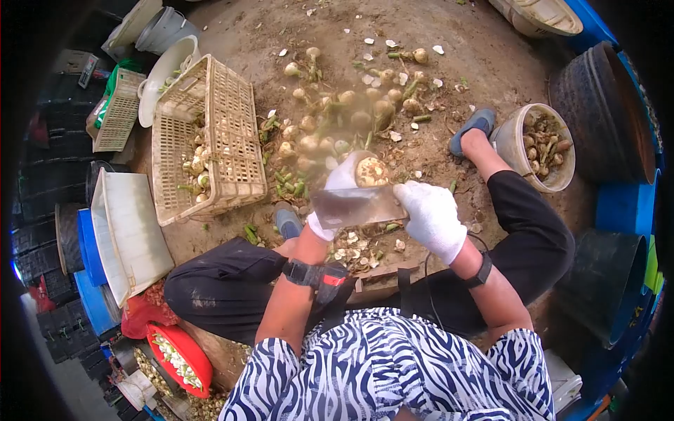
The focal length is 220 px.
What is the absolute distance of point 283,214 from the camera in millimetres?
701

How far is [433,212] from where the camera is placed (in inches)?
10.78

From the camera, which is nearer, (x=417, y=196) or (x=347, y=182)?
(x=417, y=196)

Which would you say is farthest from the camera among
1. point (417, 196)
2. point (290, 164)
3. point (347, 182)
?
point (290, 164)

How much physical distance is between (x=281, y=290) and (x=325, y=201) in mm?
159

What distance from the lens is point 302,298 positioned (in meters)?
0.331

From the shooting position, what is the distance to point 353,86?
0.629 metres

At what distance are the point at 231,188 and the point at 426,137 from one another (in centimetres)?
61.6

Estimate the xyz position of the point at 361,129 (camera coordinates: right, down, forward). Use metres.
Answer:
(0.060, -0.297, 0.639)

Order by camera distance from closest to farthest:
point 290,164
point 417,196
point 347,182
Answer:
point 417,196, point 347,182, point 290,164

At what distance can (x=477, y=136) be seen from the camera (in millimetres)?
511

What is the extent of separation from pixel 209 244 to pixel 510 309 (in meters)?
1.059

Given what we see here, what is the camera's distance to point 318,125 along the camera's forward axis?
66.1 cm

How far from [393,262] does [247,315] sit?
0.481 m

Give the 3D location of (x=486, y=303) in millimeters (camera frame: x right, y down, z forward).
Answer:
(233, 130, 279)

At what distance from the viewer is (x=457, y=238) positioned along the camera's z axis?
28.0cm

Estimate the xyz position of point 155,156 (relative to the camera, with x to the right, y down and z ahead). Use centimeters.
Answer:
(-67.5, -23.9, 52.8)

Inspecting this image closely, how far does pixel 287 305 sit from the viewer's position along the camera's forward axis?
313 mm

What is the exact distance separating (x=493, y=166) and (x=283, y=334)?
24.87 inches

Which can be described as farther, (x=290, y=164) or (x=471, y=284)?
(x=290, y=164)

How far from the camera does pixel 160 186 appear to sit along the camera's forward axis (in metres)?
0.558

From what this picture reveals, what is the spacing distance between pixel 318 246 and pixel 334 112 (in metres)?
0.501
